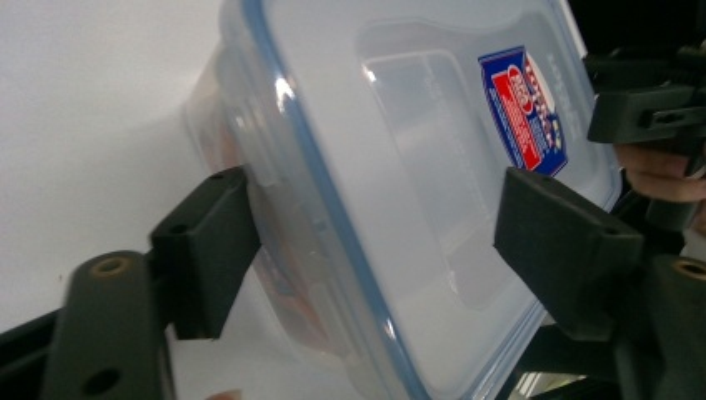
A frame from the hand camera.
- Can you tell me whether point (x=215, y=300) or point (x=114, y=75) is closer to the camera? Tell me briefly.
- Going with point (x=215, y=300).
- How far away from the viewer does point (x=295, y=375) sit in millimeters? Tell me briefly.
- It's roughly 134 mm from the lens.
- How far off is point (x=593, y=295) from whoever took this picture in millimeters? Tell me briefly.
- Its depth is about 70 mm.
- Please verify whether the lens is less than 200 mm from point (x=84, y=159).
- yes
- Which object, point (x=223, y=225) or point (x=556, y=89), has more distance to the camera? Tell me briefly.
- That would be point (x=556, y=89).
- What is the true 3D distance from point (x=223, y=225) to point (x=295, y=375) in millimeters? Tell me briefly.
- Just about 81 mm.
